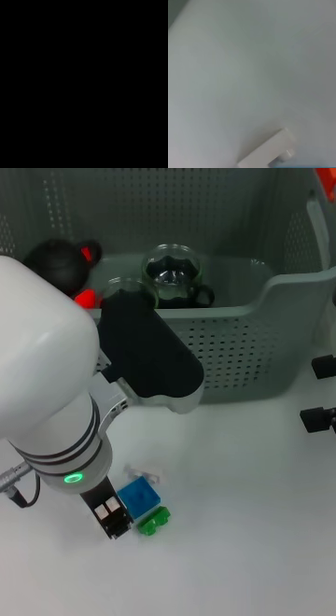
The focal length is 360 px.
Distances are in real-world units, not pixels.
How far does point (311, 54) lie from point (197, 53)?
64 millimetres

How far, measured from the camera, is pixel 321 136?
7.93 inches

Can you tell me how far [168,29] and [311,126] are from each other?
9.8 cm

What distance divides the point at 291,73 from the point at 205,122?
0.180ft

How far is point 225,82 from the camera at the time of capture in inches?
8.02

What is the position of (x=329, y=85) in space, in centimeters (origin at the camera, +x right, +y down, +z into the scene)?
(4.2, 0.1, 20.6)

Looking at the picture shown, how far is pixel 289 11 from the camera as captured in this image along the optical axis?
212 mm

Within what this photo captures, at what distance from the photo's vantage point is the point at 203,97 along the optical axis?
0.202 m

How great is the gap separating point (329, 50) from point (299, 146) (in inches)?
2.20

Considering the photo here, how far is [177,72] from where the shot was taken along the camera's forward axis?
0.203m

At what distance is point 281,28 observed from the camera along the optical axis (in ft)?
0.688

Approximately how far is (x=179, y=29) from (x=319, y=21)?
0.080m

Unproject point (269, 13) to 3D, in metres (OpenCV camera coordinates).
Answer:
(0.010, -0.040, 0.211)

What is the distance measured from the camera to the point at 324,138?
0.661ft

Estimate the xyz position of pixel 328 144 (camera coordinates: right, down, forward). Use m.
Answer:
(0.040, 0.032, 0.201)

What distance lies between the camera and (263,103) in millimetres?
203

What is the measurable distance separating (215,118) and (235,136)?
1.4 cm

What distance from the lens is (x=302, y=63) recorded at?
0.207 metres
